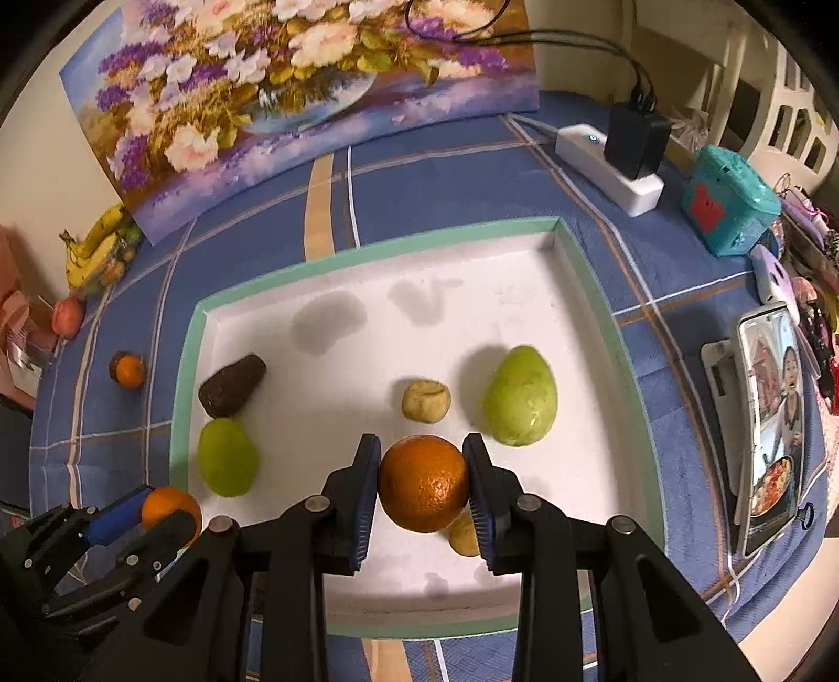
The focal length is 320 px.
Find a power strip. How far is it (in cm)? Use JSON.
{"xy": [581, 143], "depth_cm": 22.9}
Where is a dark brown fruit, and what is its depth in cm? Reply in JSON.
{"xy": [228, 389], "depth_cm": 18.9}
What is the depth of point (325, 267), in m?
0.215
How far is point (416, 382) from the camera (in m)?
0.174
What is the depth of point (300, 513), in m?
0.069
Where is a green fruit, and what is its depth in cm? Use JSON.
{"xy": [519, 401], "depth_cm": 14.3}
